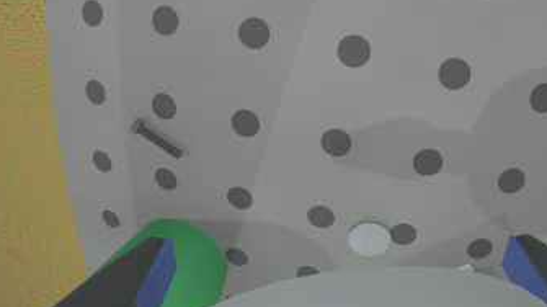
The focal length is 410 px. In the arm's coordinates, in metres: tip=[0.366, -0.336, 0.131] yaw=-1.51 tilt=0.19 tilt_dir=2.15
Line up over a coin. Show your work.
Coin: pixel (369, 239)
Spot straight below the gripper: (361, 146)
Gap right in the picture ≈ 0.008 m
Gap up in the picture ≈ -0.051 m
Picture right, in the arm's axes = (cos(yaw), sin(yaw)) = (cos(-1.51), sin(-1.51)) = (0.061, -0.998)
Picture up, in the arm's axes = (-sin(yaw), cos(yaw)) = (0.998, 0.061)
Move = gap right × picture right + gap up × picture up = 0.008 × (0.061, -0.998) + (-0.051) × (0.998, 0.061) = (-0.050, -0.011) m
New position = tip + move = (0.366, -0.336) + (-0.050, -0.011) = (0.316, -0.347) m
Distance to move = √((-0.050)² + (-0.011)²) = 0.051 m
Lined up before moving (within 0.02 m)? 0.051 ≥ 0.02, so no
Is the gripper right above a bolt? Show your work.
Bolt: pixel (154, 137)
Spot straight below the gripper: (361, 146)
Gap right in the picture ≈ -0.101 m
Gap up in the picture ≈ -0.001 m
Picture right, in the arm's axes = (cos(yaw), sin(yaw)) = (cos(-1.51), sin(-1.51)) = (0.061, -0.998)
Picture up, in the arm's axes = (-sin(yaw), cos(yaw)) = (0.998, 0.061)
Move = gap right × picture right + gap up × picture up = -0.101 × (0.061, -0.998) + (-0.001) × (0.998, 0.061) = (-0.007, 0.101) m
New position = tip + move = (0.366, -0.336) + (-0.007, 0.101) = (0.359, -0.235) m
Distance to move = √((-0.007)² + 0.101²) = 0.101 m
Lined up (within 0.02 m)? 0.101 ≥ 0.02, so no
